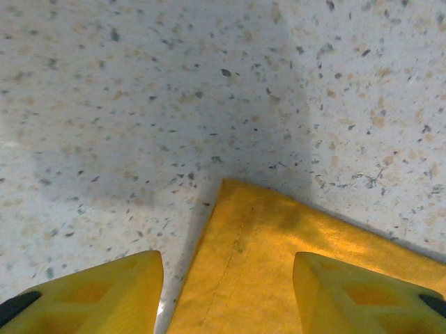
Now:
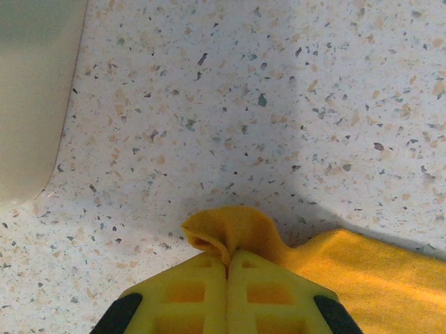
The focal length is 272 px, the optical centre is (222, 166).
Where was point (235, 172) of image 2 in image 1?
[99, 107]
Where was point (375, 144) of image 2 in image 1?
[222, 70]
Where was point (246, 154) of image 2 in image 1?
[106, 88]
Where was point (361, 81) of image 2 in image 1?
[203, 10]
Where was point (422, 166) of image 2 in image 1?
[267, 89]
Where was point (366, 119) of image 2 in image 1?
[212, 47]
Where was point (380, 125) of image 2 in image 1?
[225, 52]
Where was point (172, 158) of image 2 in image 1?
[40, 98]
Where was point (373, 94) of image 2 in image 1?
[215, 23]
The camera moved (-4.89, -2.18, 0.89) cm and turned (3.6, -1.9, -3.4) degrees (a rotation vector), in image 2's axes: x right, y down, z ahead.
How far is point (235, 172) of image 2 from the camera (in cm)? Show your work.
Same point in image 1: (99, 107)
Lens distortion: small
Corrected for the turn = (99, 107) rotated by (-3.6, 1.9, 3.4) degrees = (114, 119)
Shift in x = 114 - 235 = -121 px
Pixels from centre = 114 - 222 = -108 px
Depth = (focal length × move right - pixels from centre × move ahead) / shift = (272 × (-4.89) - (-108) × 0.89) / (-121) = (-1330.08 - (-96.12)) / (-121) = -1233.96 / (-121) = 10.2 cm
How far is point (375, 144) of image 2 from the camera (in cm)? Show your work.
Same point in image 1: (222, 70)
Lens distortion: small
Corrected for the turn = (222, 70) rotated by (-3.6, 1.9, 3.4) degrees = (236, 89)
Shift in x = 236 - 375 = -139 px
Pixels from centre = 236 - 222 = 14 px
Depth = (focal length × move right - pixels from centre × move ahead) / shift = (272 × (-4.89) - 14 × 0.89) / (-139) = (-1330.08 - 12.46) / (-139) = -1342.54 / (-139) = 9.7 cm
